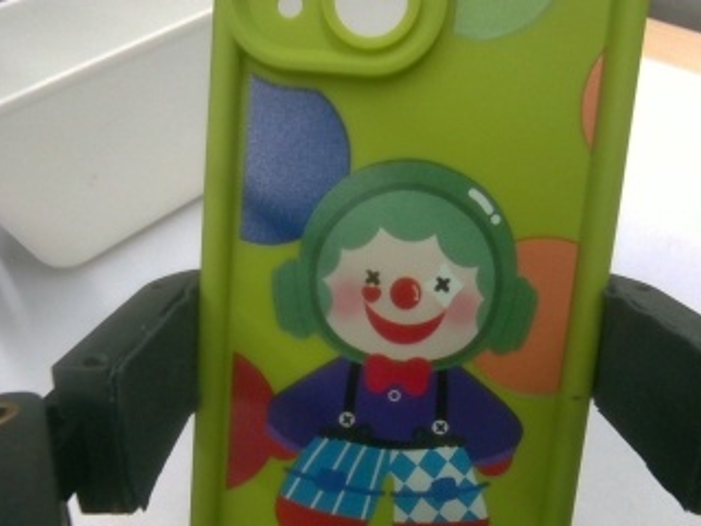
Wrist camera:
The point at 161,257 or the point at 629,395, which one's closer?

The point at 629,395.

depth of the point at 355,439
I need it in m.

Approximately 0.082 meters.

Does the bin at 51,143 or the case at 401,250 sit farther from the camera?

The bin.

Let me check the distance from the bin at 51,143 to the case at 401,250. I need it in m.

Approximately 0.186 meters.

